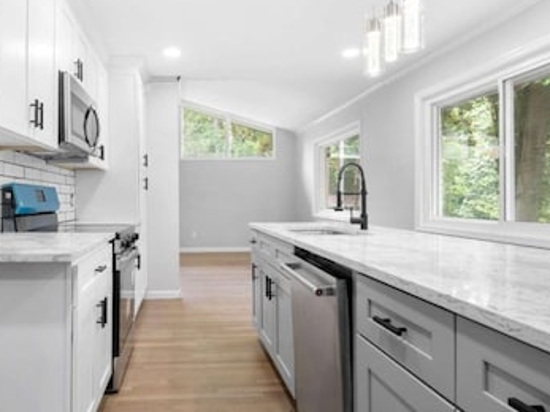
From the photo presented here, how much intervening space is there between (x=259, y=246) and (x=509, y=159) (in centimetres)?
188

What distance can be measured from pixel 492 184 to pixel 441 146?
73cm

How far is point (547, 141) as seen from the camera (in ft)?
9.94

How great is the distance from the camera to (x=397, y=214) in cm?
451

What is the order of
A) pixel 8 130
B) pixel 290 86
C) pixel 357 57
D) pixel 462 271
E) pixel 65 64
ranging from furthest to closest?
pixel 290 86 > pixel 357 57 > pixel 65 64 > pixel 8 130 > pixel 462 271

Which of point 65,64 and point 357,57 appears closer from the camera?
point 65,64

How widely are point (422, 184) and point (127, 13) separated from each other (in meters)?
2.93

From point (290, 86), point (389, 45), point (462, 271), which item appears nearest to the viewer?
point (462, 271)

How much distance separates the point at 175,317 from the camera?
3.65m

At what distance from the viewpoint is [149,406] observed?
206 cm

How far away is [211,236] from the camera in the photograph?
27.1ft

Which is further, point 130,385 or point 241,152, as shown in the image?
point 241,152

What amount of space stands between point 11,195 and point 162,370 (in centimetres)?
140

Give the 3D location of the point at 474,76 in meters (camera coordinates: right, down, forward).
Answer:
(1.42, -0.96, 3.41)

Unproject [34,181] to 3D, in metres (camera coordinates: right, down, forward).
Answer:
(-1.60, -0.16, 2.44)

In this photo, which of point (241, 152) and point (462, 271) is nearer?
point (462, 271)

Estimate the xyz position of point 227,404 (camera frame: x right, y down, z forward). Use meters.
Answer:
(-0.27, 1.05, 2.16)

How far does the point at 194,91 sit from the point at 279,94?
138cm

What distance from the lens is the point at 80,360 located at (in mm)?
1487

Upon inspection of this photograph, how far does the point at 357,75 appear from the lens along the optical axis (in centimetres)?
466

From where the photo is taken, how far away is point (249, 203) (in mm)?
8510

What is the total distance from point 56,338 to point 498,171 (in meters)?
3.19

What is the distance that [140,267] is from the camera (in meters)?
3.74
